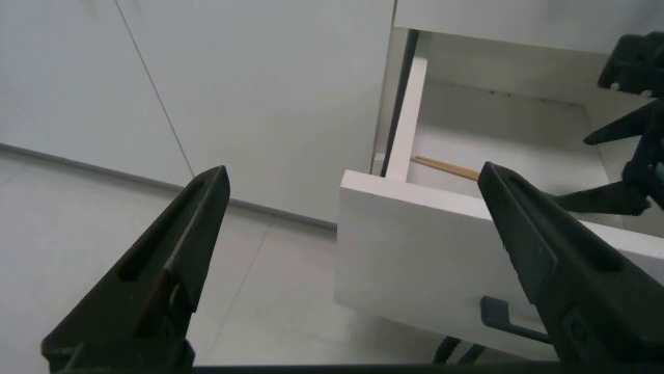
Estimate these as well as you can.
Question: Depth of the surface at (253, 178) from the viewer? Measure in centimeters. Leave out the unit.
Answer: 62.8

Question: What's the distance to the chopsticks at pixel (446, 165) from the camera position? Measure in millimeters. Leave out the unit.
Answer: 462

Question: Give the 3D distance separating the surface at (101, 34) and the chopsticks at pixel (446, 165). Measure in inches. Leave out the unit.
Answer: 20.7

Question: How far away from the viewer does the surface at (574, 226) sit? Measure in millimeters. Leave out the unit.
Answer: 87

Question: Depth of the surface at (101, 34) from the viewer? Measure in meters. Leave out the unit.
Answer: 0.478

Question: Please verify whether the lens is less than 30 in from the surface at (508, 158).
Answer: yes

